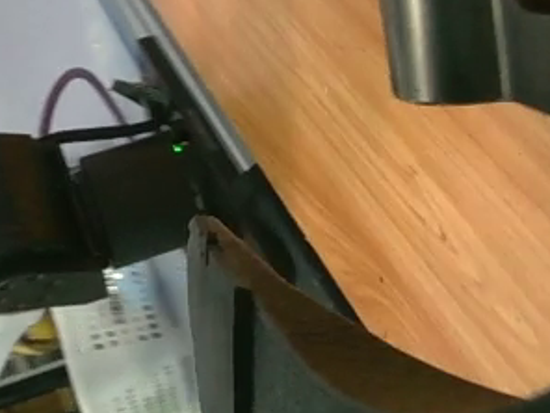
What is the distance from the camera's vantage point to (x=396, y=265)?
0.255m

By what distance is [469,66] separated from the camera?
13.3 centimetres

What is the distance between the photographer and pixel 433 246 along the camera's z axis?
22.8 centimetres

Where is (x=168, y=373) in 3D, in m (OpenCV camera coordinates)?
(-0.103, 0.157, 0.769)

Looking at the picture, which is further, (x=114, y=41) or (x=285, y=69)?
(x=114, y=41)

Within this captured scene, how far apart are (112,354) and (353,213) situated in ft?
1.681

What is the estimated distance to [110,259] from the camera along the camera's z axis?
395 mm

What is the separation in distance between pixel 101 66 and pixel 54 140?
32.1cm

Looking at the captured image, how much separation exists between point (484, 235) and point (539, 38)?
0.089 meters

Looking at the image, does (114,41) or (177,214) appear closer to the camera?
(177,214)

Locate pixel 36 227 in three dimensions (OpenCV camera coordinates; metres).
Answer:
(-0.112, 0.011, 0.364)

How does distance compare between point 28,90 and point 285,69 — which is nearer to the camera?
point 285,69

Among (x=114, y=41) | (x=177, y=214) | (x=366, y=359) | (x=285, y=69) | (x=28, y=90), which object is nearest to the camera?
(x=366, y=359)

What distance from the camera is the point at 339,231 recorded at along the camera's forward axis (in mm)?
290

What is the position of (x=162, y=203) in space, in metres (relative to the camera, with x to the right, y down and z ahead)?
(-0.057, -0.001, 0.399)

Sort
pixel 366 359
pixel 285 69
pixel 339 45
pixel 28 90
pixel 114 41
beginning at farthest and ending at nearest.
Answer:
pixel 28 90 > pixel 114 41 > pixel 285 69 > pixel 339 45 > pixel 366 359

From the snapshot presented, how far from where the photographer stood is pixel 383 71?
216mm

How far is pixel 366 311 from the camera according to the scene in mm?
291

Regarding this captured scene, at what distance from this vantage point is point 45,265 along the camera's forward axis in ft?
1.196

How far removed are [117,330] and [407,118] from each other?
0.581 meters

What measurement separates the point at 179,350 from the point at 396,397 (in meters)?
0.703

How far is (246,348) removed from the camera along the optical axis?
0.298 ft

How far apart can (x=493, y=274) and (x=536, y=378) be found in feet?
0.080
